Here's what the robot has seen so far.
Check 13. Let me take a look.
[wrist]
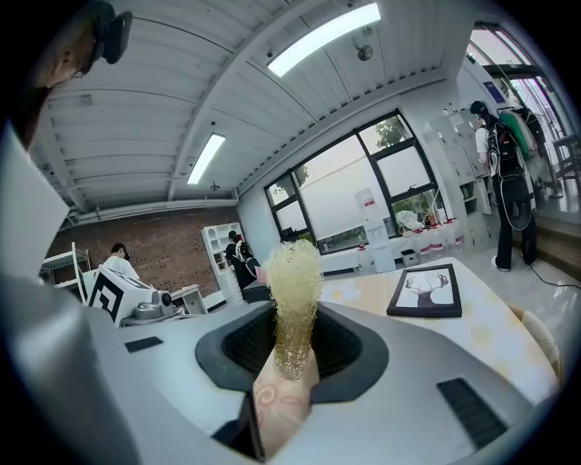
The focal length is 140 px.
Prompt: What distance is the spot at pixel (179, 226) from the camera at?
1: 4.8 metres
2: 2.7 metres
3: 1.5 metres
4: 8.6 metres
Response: 2

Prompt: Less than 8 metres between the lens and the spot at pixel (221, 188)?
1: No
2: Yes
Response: 2

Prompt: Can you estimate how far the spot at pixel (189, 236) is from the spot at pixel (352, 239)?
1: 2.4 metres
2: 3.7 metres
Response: 2

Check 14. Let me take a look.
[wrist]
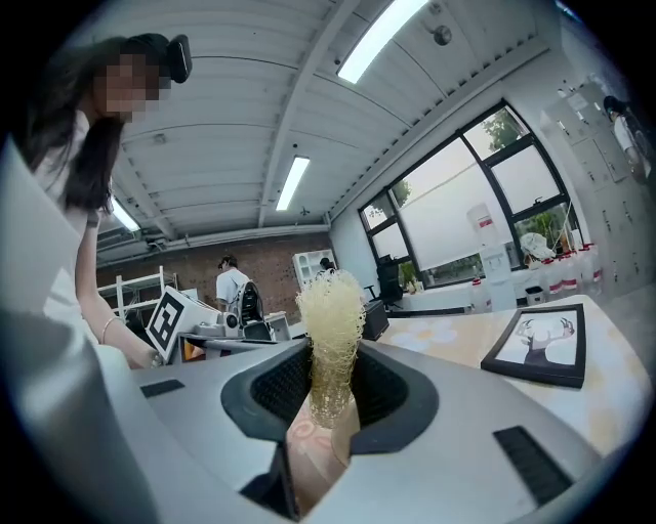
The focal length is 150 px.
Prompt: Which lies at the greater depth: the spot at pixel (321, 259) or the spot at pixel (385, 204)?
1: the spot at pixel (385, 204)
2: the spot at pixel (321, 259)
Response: 2

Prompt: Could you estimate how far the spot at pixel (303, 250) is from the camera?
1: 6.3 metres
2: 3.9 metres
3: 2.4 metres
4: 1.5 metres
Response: 2

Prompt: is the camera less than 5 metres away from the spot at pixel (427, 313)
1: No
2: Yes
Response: 2

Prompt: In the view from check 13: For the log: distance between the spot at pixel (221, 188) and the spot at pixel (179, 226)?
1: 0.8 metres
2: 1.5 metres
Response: 2

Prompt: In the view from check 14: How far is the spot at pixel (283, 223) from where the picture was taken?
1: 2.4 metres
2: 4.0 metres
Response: 2

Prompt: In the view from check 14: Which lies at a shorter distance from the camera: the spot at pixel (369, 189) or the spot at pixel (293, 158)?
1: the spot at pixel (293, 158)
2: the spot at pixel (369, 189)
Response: 1

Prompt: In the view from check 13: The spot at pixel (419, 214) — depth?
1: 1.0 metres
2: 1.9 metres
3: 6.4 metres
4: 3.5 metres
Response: 2

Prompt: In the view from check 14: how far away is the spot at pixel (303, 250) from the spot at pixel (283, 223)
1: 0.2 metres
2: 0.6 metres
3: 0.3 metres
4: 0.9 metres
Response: 4

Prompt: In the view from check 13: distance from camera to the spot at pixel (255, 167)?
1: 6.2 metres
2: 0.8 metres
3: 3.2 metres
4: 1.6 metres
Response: 3

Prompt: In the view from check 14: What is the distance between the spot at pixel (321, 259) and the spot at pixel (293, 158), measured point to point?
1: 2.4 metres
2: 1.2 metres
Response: 1

